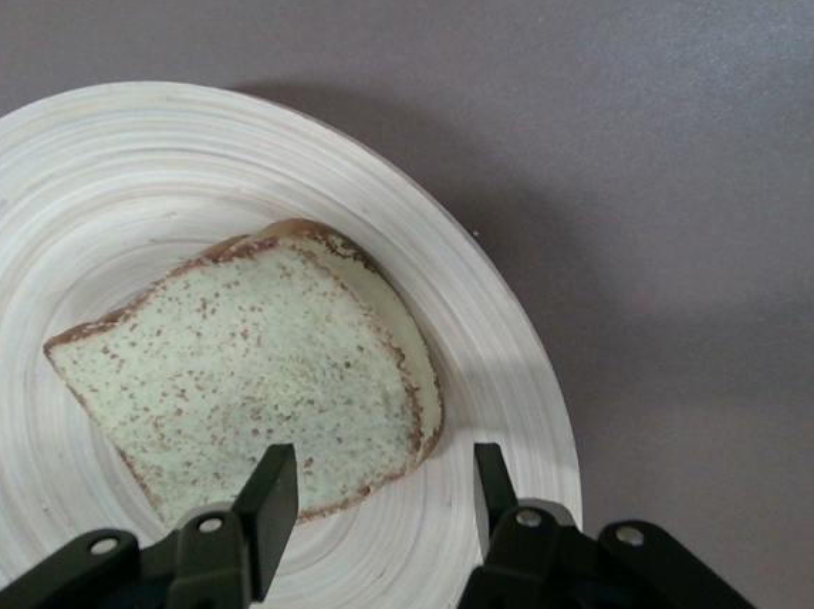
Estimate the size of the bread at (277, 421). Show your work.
Physical size ≈ 10.6 cm
Edges: (186, 261), (329, 511)
Apparent size = √((329 − 186)² + (511 − 261)²) = 288 px
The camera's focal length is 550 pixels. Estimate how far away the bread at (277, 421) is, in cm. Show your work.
Distance = focal length × physical size ÷ apparent size = 550 × 10.6 ÷ 288 = 20.2 cm
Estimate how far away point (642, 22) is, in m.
0.183
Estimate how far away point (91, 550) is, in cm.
10.4
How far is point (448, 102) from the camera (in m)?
0.202
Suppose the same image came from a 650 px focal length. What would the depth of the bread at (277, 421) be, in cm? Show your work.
Distance = focal length × physical size ÷ apparent size = 650 × 10.6 ÷ 288 = 23.9 cm
